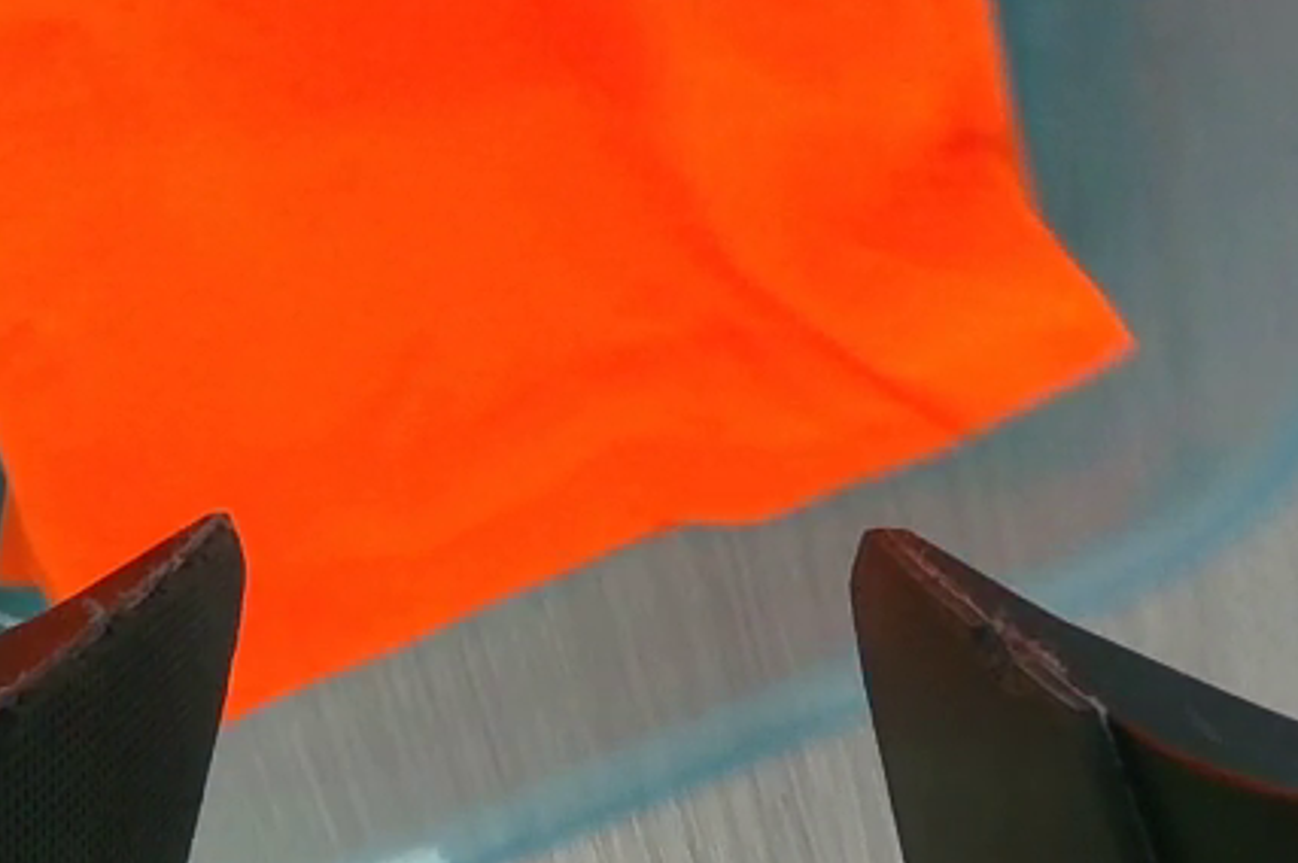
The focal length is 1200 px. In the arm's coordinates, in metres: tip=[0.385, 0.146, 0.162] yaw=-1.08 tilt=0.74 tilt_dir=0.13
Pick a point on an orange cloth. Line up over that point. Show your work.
Orange cloth: pixel (448, 116)
Spot straight below the gripper: (395, 399)
Offset right in the picture ≈ 0.012 m
Offset up in the picture ≈ 0.058 m
Picture right, in the arm's axes = (cos(yaw), sin(yaw)) = (cos(-1.08), sin(-1.08)) = (0.471, -0.882)
Picture up, in the arm's axes = (-sin(yaw), cos(yaw)) = (0.882, 0.471)
Move = offset right × picture right + offset up × picture up = 0.012 × (0.471, -0.882) + 0.058 × (0.882, 0.471) = (0.057, 0.017) m
Target = tip + move = (0.385, 0.146) + (0.057, 0.017) = (0.442, 0.163) m
Distance to move = √(0.057² + 0.017²) = 0.059 m
Lined up already (within 0.02 m)? 0.059 ≥ 0.02, so no
